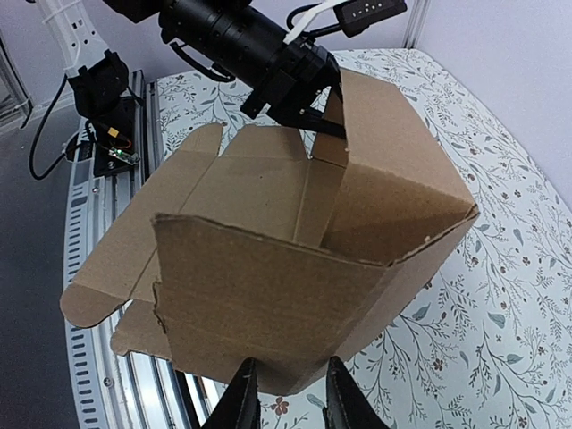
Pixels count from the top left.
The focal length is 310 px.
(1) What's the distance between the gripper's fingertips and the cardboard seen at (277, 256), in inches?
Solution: 2 inches
